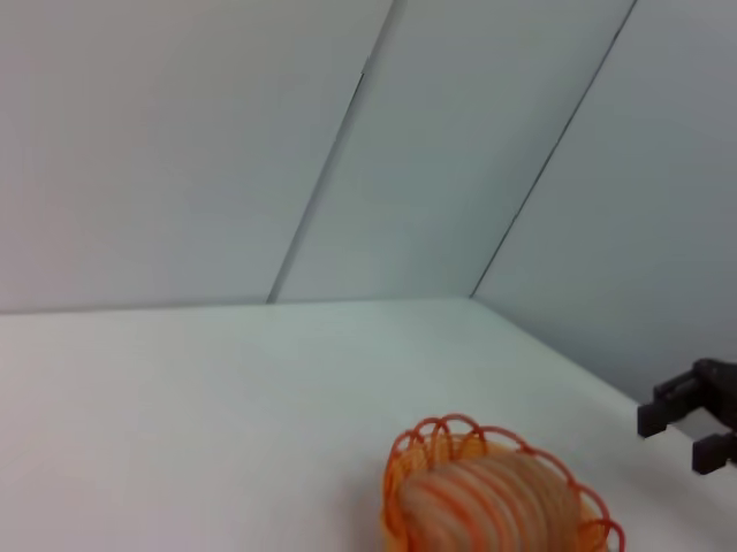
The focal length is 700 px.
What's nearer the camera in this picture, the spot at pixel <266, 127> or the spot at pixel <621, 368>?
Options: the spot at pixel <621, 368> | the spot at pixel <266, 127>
the spot at pixel <266, 127>

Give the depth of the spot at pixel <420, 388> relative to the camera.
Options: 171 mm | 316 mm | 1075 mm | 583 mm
583 mm

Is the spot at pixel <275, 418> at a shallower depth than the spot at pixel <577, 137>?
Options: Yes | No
Yes

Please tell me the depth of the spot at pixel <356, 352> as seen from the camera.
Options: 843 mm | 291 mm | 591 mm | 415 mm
591 mm

